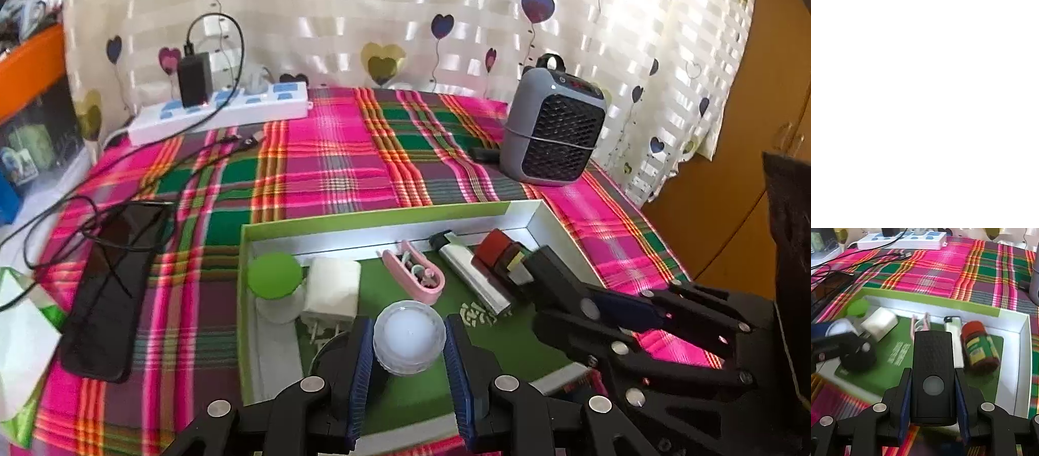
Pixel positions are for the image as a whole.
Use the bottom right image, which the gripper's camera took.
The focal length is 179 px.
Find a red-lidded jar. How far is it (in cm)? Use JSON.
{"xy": [979, 347], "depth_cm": 17.1}
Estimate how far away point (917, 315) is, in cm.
24.9
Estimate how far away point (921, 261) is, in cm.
35.8
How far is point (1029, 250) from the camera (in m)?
0.404
